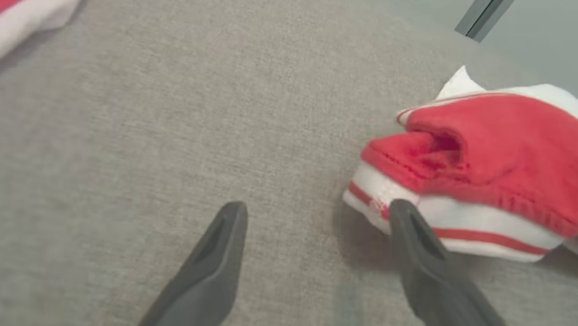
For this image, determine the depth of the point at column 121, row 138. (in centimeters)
13.8
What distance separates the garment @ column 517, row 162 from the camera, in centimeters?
11.2
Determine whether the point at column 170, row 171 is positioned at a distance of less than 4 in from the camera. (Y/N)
N
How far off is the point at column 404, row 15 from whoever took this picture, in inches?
13.0
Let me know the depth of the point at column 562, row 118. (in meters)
0.129
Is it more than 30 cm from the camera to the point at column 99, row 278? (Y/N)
N
